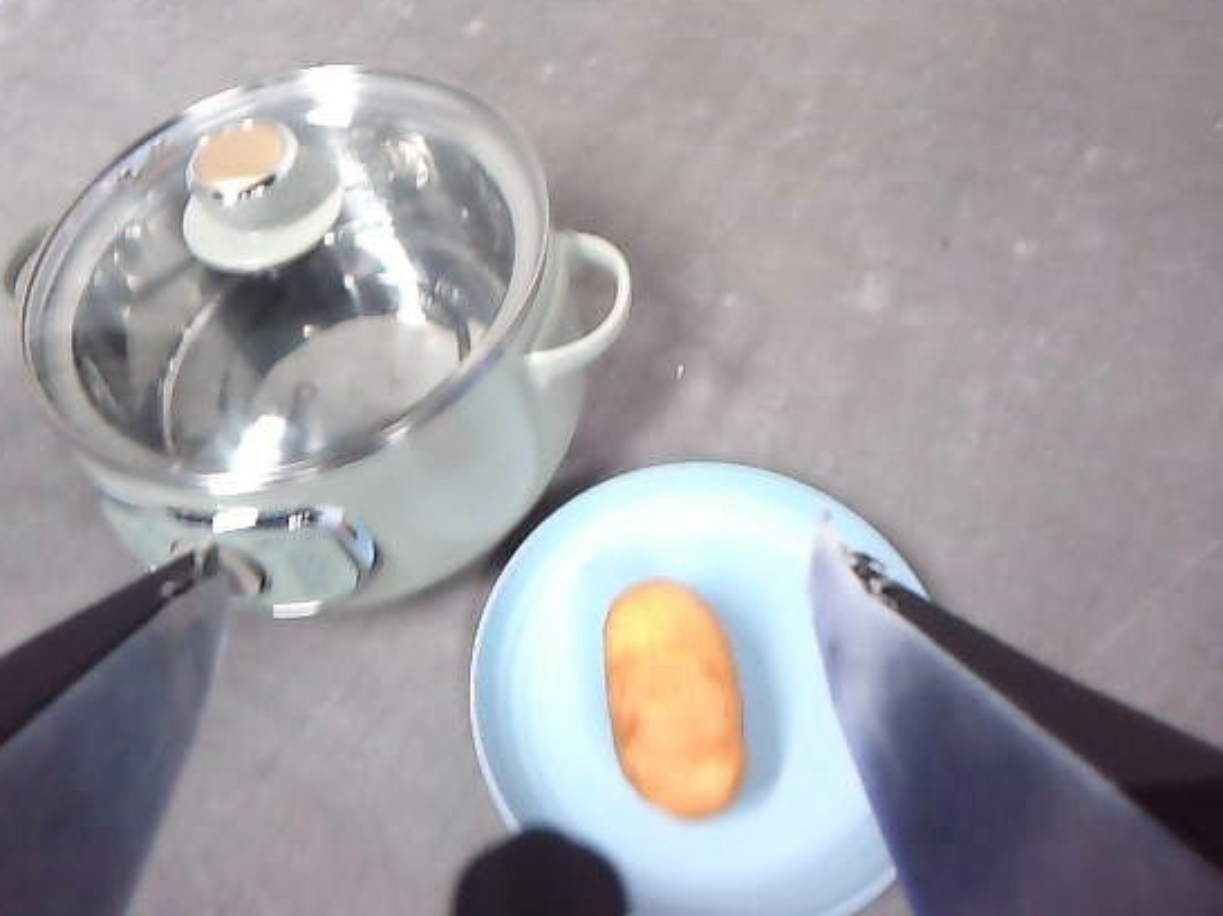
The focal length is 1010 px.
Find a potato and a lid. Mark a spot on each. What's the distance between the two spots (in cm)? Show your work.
Potato: at (673, 690), depth ≈ 38.9 cm
Lid: at (285, 238), depth ≈ 40.9 cm
Difference in the image plane ≈ 23.5 cm
Depth difference = 40.9 - 38.9 = 2.0 cm
Straight-line distance = √(difference in the image plane² + depth difference²) = √(23.5² + 2.0²) = 23.6 cm
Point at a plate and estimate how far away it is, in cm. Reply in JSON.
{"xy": [726, 529], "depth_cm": 47.7}
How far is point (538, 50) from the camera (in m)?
0.73
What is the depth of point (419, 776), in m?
0.44
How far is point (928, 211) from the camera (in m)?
0.58
